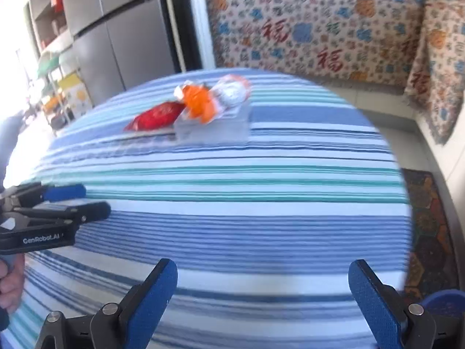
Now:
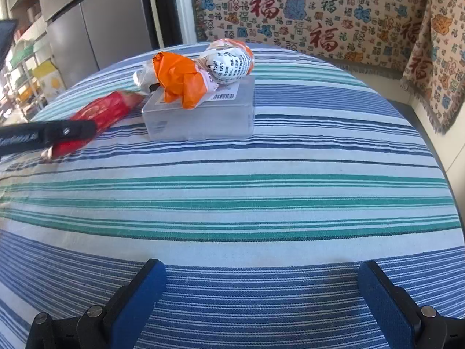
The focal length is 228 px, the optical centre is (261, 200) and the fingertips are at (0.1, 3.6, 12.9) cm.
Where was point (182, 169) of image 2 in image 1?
[200, 162]
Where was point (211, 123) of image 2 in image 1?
[220, 133]
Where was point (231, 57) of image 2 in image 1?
[233, 89]
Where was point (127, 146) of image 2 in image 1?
[162, 148]
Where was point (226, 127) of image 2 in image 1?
[230, 136]
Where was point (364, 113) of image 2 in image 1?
[336, 124]
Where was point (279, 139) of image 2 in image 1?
[267, 144]
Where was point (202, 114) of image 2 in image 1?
[214, 127]
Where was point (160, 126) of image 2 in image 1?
[186, 134]
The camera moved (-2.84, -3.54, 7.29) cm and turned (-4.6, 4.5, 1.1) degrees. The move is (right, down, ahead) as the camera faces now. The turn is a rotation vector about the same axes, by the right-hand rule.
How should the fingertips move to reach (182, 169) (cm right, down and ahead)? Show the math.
Match in image 1: (200, 162)
Lens distortion: small
With the camera's turn undone = (200, 162) rotated by (4.6, -4.5, -1.1) degrees = (178, 143)
Shift in y = 143 - 169 = -26 px
Pixels from centre = 143 - 200 = -57 px
Depth = (focal length * move down - pixels from centre * move ahead) / shift = (228 * (-3.54) - (-57) * 7.29) / (-26) = (-807.12 - (-415.53)) / (-26) = -391.59 / (-26) = 15.1 cm
Right of the camera ~ -5.5 cm
Down from the camera ~ -2.1 cm
From the fingertips = (right, down, depth) - fingertips = (-5.5, -2.1, 15.1) - (0.1, 3.6, 12.9) = (-5.6, -5.7, 2.2) cm
Between the fingers? no
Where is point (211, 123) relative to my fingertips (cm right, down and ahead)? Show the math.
Match in image 1: (220, 133)
Lens distortion: small
With the camera's turn undone = (220, 133) rotated by (4.6, -4.5, -1.1) degrees = (198, 112)
Shift in x = 198 - 211 = -13 px
Pixels from centre = 198 - 261 = -63 px
Depth = (focal length * move right - pixels from centre * move ahead) / shift = (228 * (-2.84) - (-63) * 7.29) / (-13) = (-647.52 - (-459.27)) / (-13) = -188.25 / (-13) = 14.5 cm
Right of the camera ~ -3.4 cm
Down from the camera ~ -5.2 cm
From the fingertips = (right, down, depth) - fingertips = (-3.4, -5.2, 14.5) - (0.1, 3.6, 12.9) = (-3.5, -8.8, 1.6) cm
Between the fingers? no
